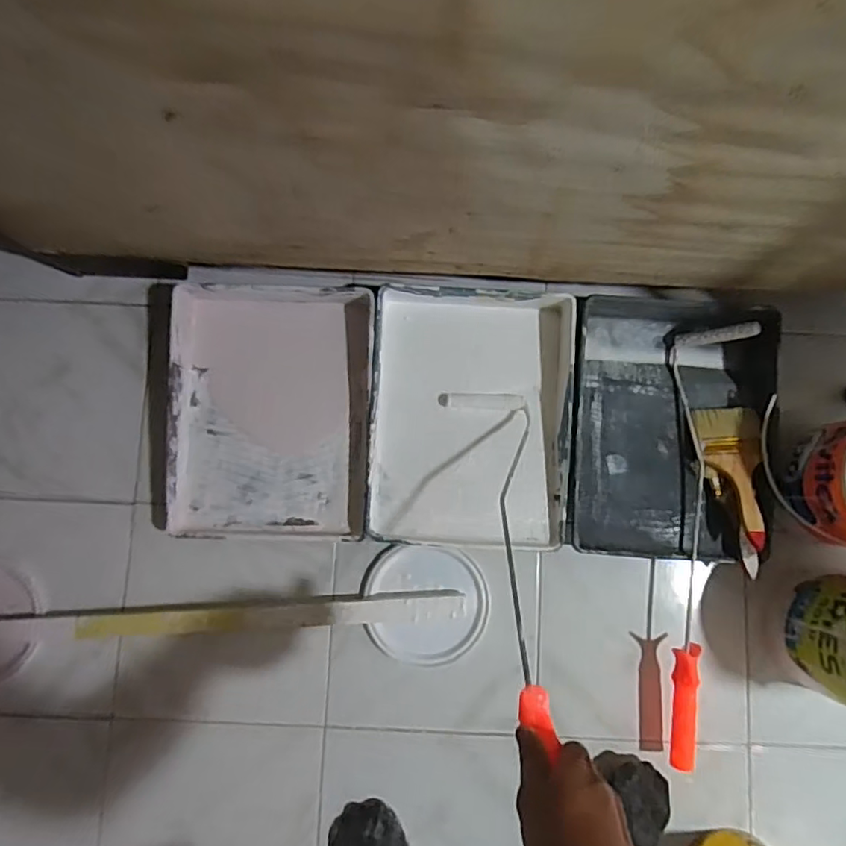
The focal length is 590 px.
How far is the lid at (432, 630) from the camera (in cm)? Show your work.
Edges: (361, 592), (488, 592)
True size ≈ 18.1 cm
Size in the image = 488 - 361 = 127 px
Depth = focal length · true size / size in the image = 590 · 18.1 / 127 = 84.1 cm
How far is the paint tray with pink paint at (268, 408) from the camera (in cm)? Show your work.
Edges: (268, 286), (268, 536)
True size ≈ 35.8 cm
Size in the image = 536 - 286 = 250 px
Depth = focal length · true size / size in the image = 590 · 35.8 / 250 = 84.5 cm
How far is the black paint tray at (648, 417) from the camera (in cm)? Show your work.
Edges: (675, 299), (675, 557)
True size ≈ 37.6 cm
Size in the image = 557 - 299 = 258 px
Depth = focal length · true size / size in the image = 590 · 37.6 / 258 = 86.0 cm
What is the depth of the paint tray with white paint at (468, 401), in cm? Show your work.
Edges: (470, 294), (470, 544)
True size ≈ 35.8 cm
Size in the image = 544 - 294 = 250 px
Depth = focal length · true size / size in the image = 590 · 35.8 / 250 = 84.5 cm
